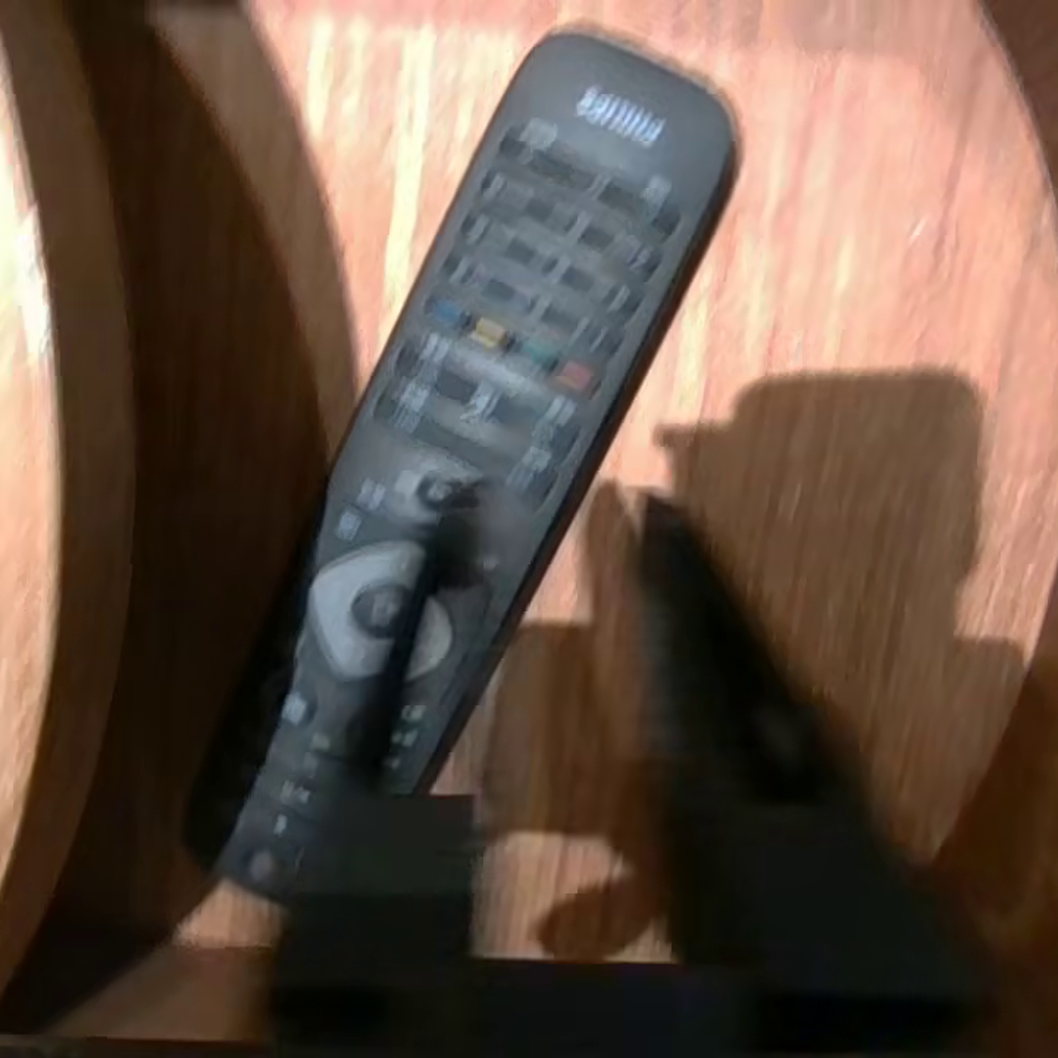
Tell me how wide the black remote located at 572,240 is. Answer in centimeters. Just the number.
Answer:
4.8
How long is the black remote located at 572,240 in actual size? Answer in centimeters. Just the number.
Answer:
18.8
How far is the black remote located at 572,240 from where the picture was taken? Answer in centimeters. Just the number.
Answer:
18.3
